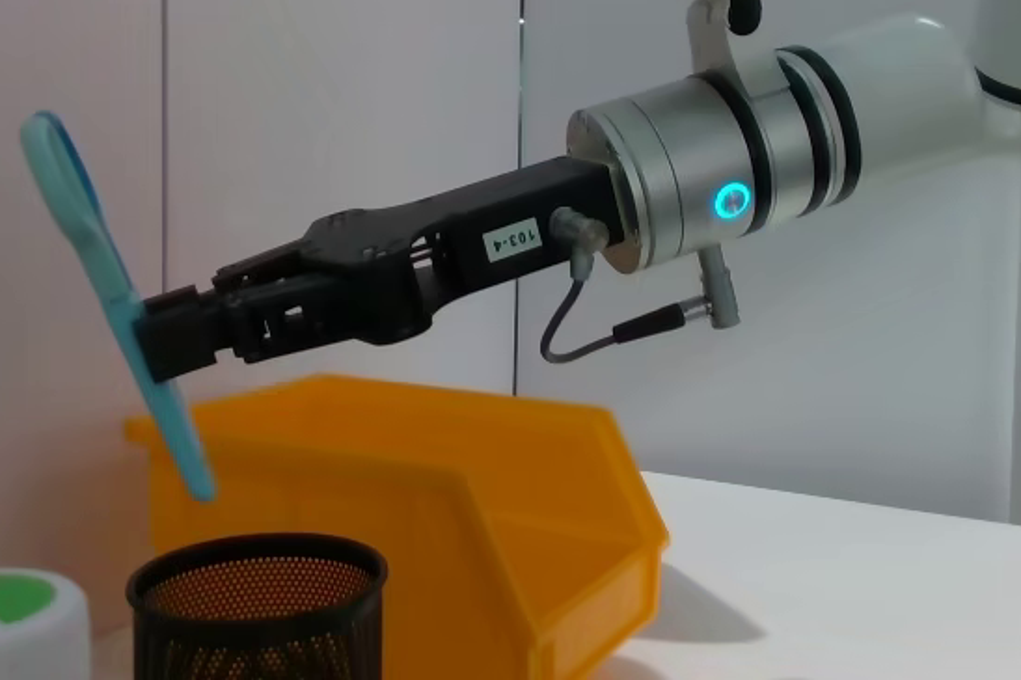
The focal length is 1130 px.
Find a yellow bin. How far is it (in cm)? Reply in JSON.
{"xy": [509, 516], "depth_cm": 58.1}
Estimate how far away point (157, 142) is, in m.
0.59
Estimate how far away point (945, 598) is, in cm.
65.3
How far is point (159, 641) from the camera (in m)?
0.34
